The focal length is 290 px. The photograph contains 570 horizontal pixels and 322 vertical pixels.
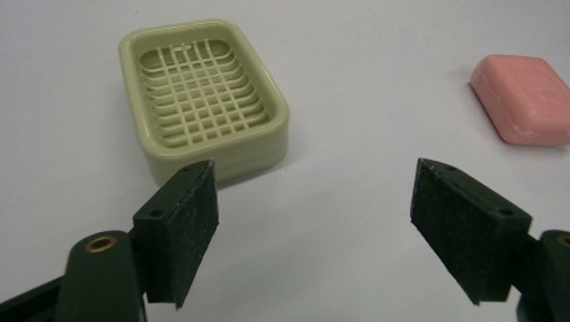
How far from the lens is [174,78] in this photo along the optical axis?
0.202 m

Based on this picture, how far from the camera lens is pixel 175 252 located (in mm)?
69

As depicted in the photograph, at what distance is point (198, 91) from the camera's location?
0.196m

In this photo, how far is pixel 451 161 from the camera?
0.199 metres

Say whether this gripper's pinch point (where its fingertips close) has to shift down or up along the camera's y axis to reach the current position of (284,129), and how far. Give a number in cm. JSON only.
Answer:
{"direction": "up", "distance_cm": 2.6}

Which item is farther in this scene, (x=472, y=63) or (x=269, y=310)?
(x=472, y=63)

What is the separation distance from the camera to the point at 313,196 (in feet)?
0.573

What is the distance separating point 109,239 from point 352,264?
121mm

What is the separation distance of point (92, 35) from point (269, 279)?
0.827ft

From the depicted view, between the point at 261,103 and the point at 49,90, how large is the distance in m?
0.156

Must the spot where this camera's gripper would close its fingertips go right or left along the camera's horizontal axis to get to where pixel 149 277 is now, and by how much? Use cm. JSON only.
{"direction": "left", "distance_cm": 4.1}

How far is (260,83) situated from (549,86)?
0.211 meters

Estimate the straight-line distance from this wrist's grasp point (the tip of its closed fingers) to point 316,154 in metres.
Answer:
0.081

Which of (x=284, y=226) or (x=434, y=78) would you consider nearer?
(x=284, y=226)

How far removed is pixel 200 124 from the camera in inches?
7.00

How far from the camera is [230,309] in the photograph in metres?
0.136

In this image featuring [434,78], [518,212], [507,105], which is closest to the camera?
[518,212]

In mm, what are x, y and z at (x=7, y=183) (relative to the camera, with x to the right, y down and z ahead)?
(-157, 12, 163)

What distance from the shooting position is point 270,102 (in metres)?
0.177

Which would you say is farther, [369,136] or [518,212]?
[369,136]

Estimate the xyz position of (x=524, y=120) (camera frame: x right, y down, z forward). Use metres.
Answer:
(0.163, -0.028, 0.197)

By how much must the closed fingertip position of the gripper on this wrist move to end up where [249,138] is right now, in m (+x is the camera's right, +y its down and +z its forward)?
(-0.029, -0.019, 0.043)

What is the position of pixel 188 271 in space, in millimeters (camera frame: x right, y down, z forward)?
(-25, 29, 77)

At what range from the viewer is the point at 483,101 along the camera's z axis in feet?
0.755

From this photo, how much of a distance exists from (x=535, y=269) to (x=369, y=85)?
0.648 ft

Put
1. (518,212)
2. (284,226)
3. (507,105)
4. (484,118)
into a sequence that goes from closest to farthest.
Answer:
(518,212) < (284,226) < (507,105) < (484,118)

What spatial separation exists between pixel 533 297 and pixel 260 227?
4.69 inches
